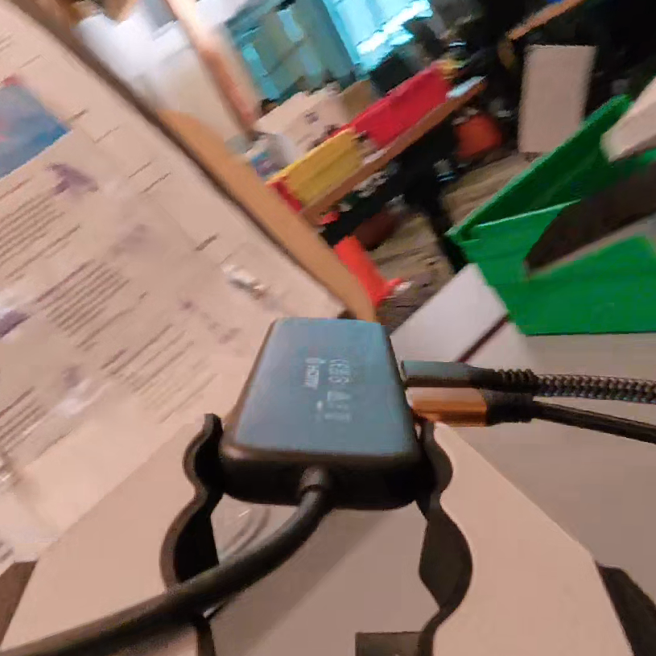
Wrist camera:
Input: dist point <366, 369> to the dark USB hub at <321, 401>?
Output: 2.4 cm
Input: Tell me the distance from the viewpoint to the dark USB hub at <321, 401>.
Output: 14.2 cm
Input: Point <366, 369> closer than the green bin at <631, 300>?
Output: Yes
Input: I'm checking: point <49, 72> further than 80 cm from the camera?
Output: No
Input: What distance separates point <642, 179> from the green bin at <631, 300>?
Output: 24.5 cm
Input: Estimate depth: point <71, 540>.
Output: 9.2 cm
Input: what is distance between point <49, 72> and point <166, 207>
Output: 13.0 cm
